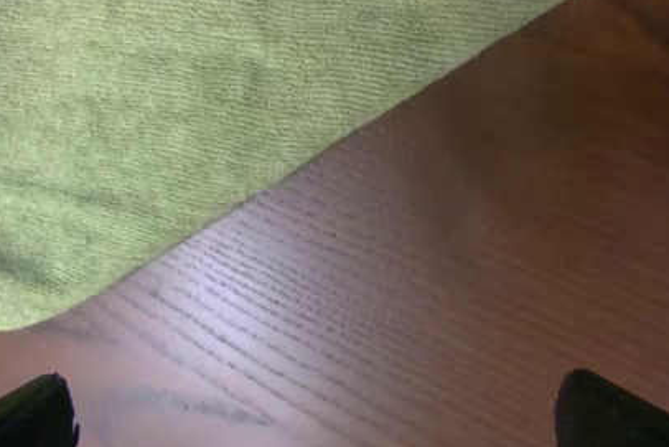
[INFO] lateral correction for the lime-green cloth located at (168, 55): Left
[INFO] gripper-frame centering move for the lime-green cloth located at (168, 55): Left by 5.3cm, then up by 4.4cm
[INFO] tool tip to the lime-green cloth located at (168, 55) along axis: 13.8cm
